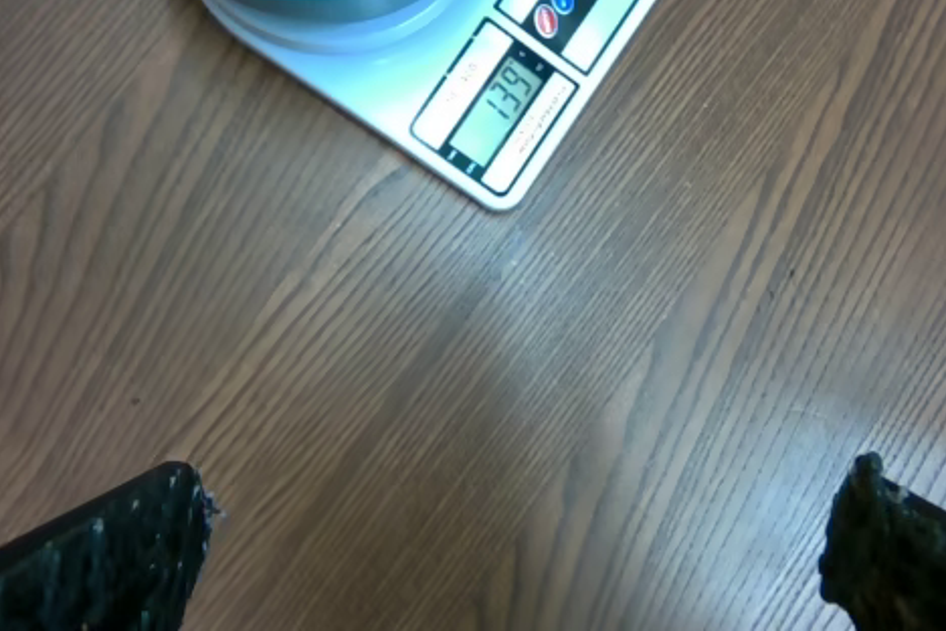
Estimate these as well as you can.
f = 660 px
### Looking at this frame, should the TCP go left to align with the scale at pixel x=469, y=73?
yes

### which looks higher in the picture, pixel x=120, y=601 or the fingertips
the fingertips

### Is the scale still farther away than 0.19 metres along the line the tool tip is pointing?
yes

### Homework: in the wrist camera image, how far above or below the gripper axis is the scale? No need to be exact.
0.02 metres up

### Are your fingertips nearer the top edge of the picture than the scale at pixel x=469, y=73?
no

